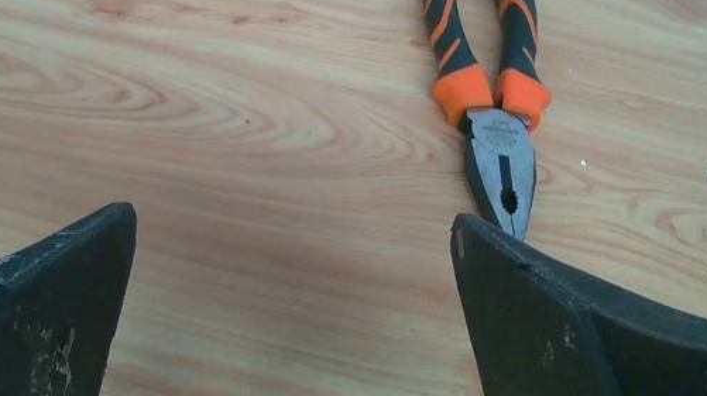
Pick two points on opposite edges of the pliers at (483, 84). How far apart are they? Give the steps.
Real size ≈ 5.0 cm
Edges: (434, 93), (537, 75)
Apparent size = √((537 - 434)² + (93 - 75)²) = 105 px
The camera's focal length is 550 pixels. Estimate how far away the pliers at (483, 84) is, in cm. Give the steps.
Depth = focal length · real size / apparent size = 550 · 5.0 / 105 = 26.2 cm
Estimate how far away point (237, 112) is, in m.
0.262
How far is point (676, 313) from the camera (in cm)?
8.3
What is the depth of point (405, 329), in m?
0.209
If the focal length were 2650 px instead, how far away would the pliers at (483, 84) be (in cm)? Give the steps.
Depth = focal length · real size / apparent size = 2650 · 5.0 / 105 = 126.2 cm
